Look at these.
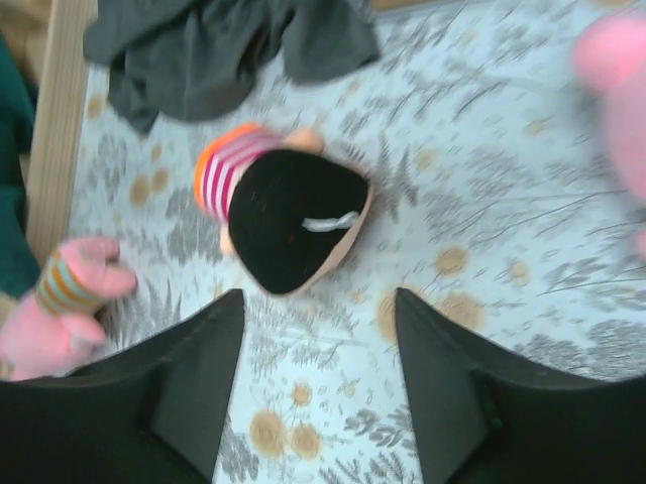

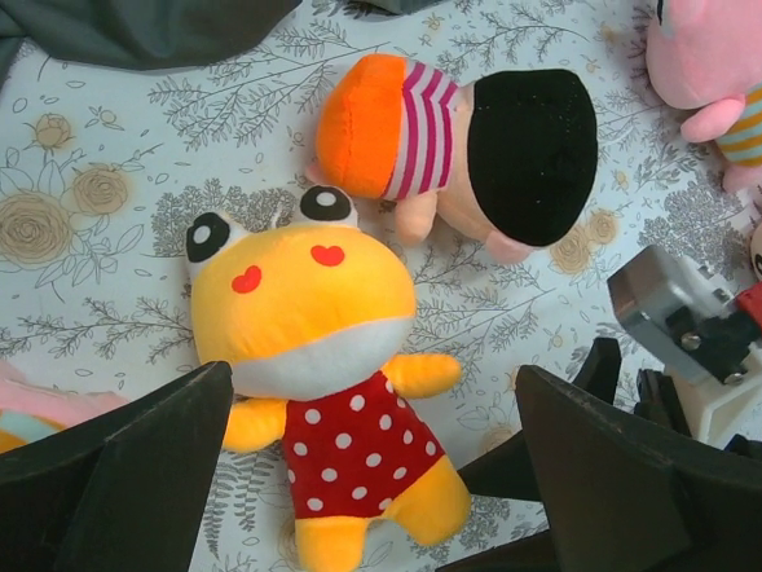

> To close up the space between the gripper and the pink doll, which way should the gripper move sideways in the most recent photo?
Right.
